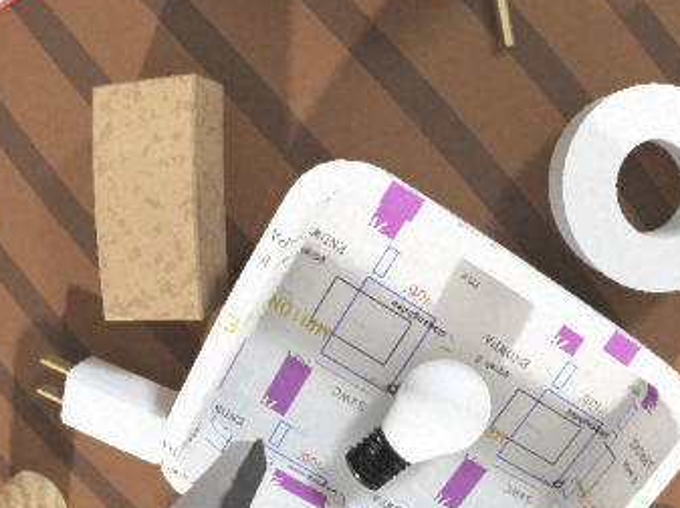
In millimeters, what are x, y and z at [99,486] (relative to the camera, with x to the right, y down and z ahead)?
(-104, 93, 219)

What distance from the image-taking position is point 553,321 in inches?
7.26

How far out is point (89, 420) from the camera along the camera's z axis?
192mm

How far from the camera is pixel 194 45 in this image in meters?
0.189

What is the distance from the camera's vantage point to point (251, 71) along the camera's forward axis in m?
0.188

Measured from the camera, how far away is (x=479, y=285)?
0.186 metres

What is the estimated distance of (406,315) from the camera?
190 millimetres

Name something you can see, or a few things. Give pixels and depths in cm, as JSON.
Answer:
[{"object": "tray", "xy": [348, 363], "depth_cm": 19.5}, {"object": "bulb", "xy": [422, 422], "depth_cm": 16.5}, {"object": "charger", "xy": [111, 404], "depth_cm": 18.9}, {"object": "box", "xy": [160, 198], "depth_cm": 16.8}]

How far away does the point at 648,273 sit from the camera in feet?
0.534

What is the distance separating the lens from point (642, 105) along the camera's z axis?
15.6 cm
